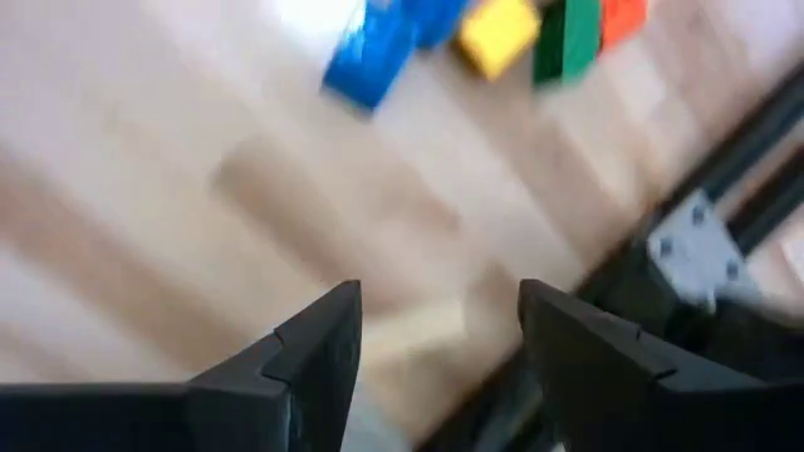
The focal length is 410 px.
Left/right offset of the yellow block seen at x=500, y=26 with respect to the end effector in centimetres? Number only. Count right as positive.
+3.6
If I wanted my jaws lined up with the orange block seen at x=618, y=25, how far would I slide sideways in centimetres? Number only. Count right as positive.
+10.8
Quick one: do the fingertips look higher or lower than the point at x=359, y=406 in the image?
Higher.
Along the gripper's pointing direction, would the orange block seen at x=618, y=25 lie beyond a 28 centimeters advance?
No.
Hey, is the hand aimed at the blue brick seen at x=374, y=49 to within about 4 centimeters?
No.
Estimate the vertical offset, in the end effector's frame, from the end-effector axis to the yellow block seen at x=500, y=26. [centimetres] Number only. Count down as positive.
-8.0
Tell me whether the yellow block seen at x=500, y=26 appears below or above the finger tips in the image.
Above.
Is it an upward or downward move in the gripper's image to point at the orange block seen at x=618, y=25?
up
